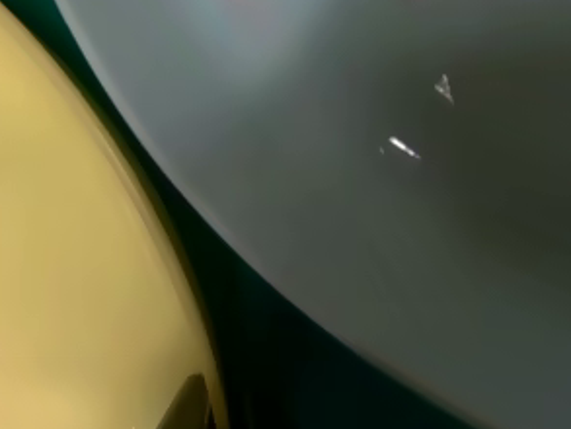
1. Estimate how far from the lens pixel <464, 139> is.
[A] 2.5 cm
[B] 4.5 cm
[C] 8.4 cm
[C] 8.4 cm
2. Estimate how far from the lens pixel <451, 199> is.
[A] 4.7 cm
[B] 2.5 cm
[C] 8.6 cm
[C] 8.6 cm
3. Estimate how far from the lens pixel <205, 133> is.
[A] 4.5 cm
[B] 8.8 cm
[B] 8.8 cm
4. Estimate how far from the lens pixel <336, 78> is.
[A] 8.4 cm
[B] 4.4 cm
[A] 8.4 cm
